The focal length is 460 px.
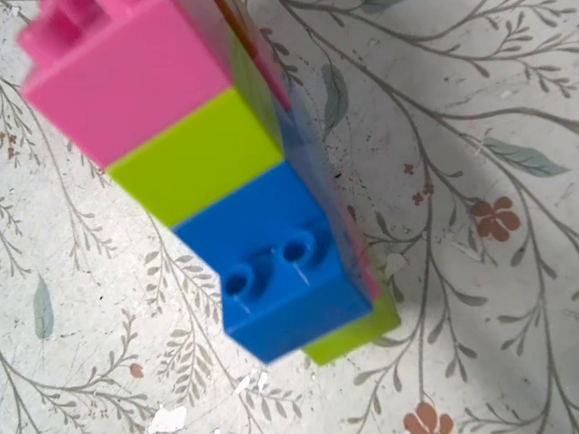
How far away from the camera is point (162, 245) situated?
19.6 cm

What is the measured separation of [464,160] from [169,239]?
12.1 cm

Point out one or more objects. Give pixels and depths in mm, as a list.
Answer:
- pink brick (124, 76): 84 mm
- lime green brick (196, 161): 93 mm
- blue brick (281, 273): 105 mm

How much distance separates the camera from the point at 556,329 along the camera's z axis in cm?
15.2

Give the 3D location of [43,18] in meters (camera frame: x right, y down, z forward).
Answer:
(-0.043, -0.033, 0.084)

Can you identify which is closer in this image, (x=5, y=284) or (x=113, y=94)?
(x=113, y=94)

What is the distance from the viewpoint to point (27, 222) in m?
0.215

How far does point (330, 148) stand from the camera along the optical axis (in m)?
0.176

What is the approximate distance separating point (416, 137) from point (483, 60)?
0.116ft

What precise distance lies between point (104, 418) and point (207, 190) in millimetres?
146

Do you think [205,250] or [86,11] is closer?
[86,11]

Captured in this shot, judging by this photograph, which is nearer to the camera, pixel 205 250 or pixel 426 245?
pixel 205 250

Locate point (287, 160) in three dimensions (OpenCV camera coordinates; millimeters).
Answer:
(0, -11, 96)

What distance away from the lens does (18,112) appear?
21.8cm

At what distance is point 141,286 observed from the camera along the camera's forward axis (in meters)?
0.198

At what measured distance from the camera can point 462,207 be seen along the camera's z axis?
162 millimetres

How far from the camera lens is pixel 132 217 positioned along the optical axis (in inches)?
7.88
